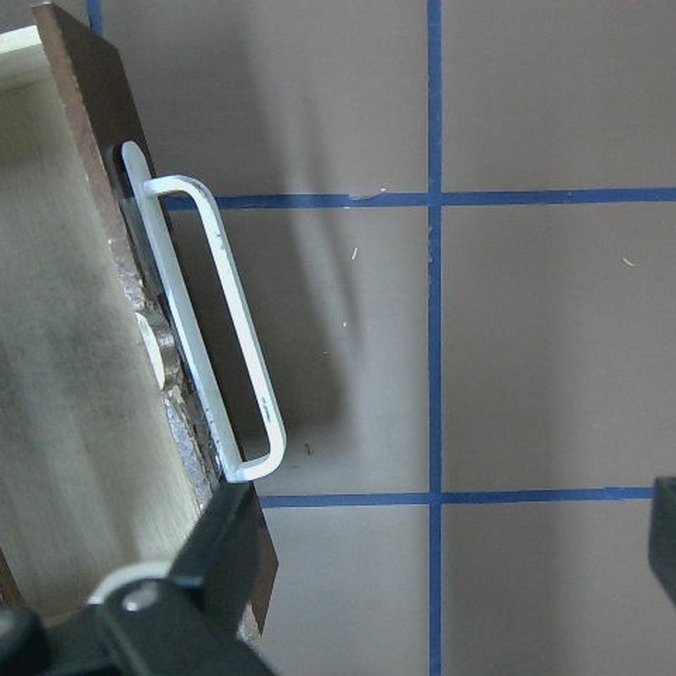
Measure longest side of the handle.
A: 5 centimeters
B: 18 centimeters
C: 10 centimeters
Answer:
B
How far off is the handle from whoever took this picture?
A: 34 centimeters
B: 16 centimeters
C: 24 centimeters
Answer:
A
